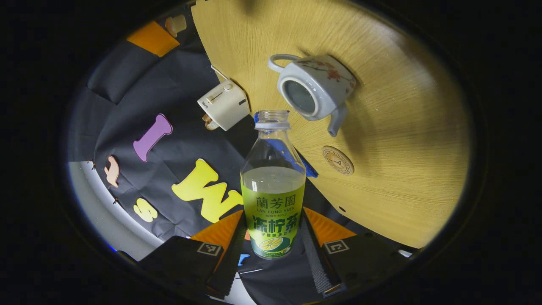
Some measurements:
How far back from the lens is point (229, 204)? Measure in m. Approx. 0.605 m.
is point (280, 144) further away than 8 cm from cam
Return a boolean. True
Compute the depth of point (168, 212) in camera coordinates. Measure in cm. Approx. 57.5 cm.
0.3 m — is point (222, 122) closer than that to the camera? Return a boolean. False
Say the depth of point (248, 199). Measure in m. Approx. 0.106 m.
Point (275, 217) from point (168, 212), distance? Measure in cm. Approx. 84.5 cm.
